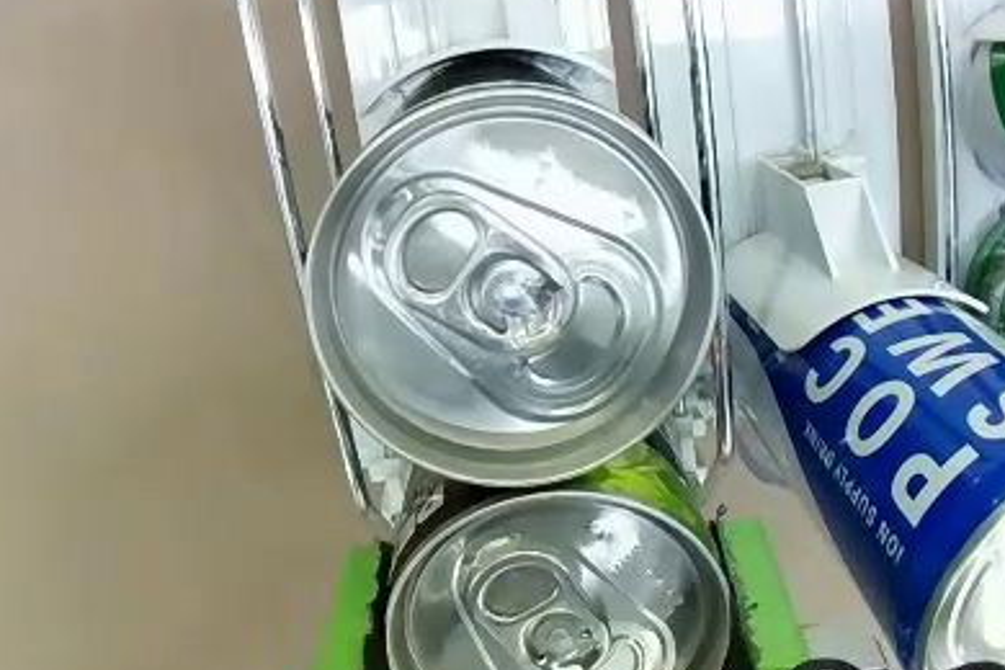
### How wide does the lid @ (516, 282) measure? Roughly is fine.
0.05 m

### What's the distance from my viewpoint to the lid @ (516, 282)? Roughly is fine.
0.11 m

